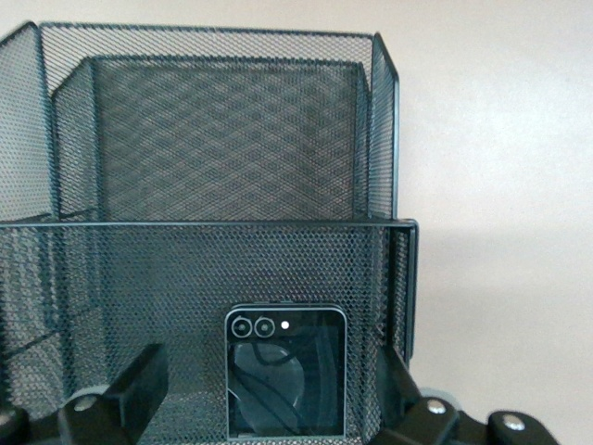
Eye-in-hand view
Moving straight along its axis, the tool tip reaches the level of the black phone at 284,347 after 4.6 cm.
Laterally, the black phone at 284,347 lies away from the gripper tips by 0.3 cm to the right.
